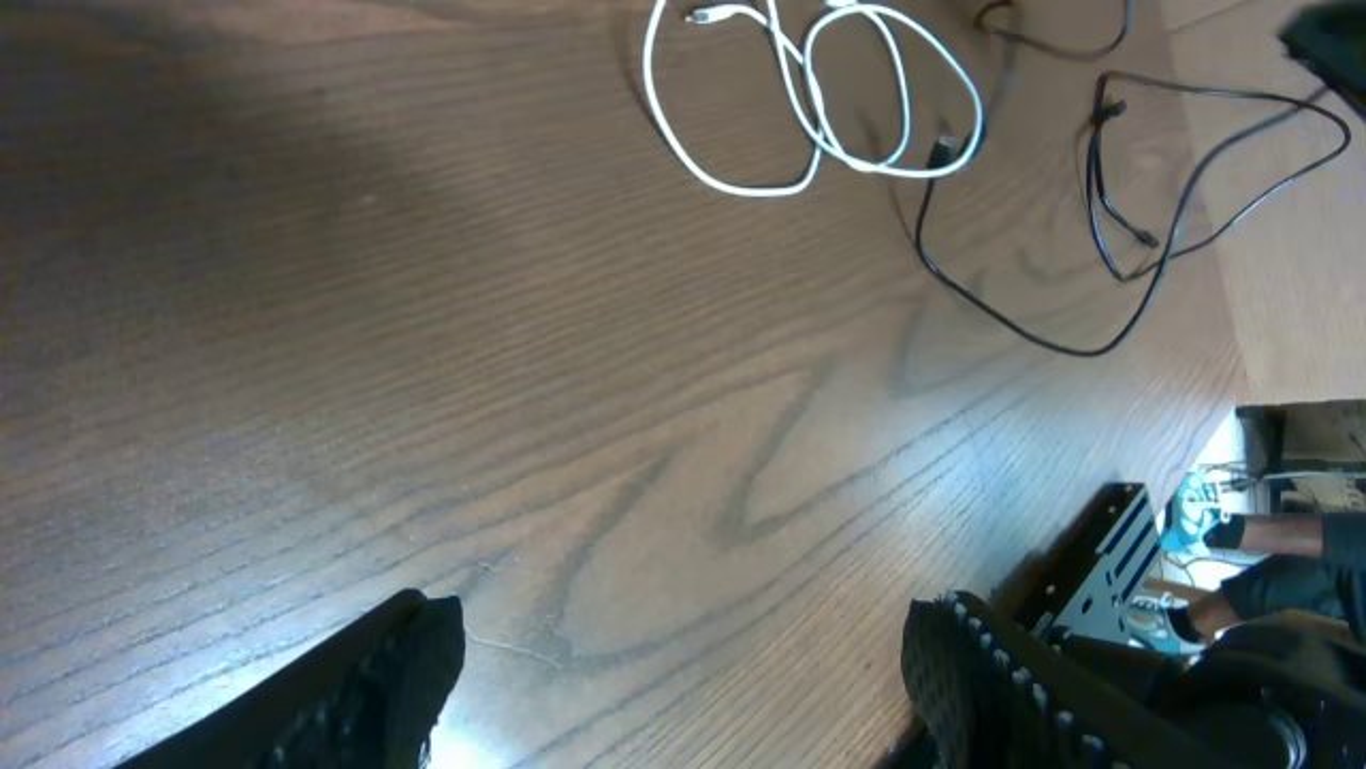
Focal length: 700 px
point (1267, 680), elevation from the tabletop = 14.2 centimetres
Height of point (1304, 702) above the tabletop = 15.4 centimetres
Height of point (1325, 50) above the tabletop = 17.8 centimetres
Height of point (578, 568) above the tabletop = 0.0 centimetres
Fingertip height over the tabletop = 16.0 centimetres
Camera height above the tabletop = 23.9 centimetres
